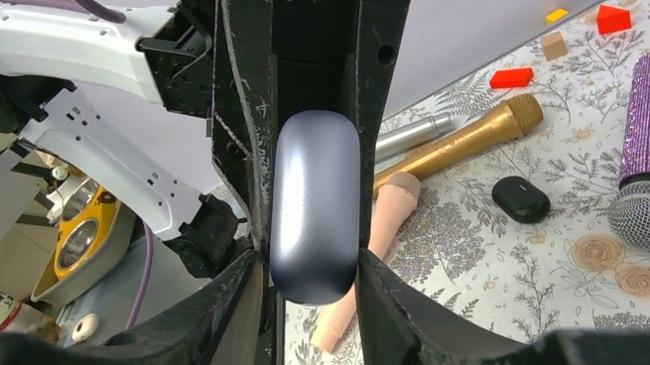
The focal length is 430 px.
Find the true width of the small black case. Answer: 39 mm
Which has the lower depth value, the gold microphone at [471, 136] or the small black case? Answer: the small black case
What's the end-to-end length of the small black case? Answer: 60 mm
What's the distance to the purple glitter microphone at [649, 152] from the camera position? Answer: 362 mm
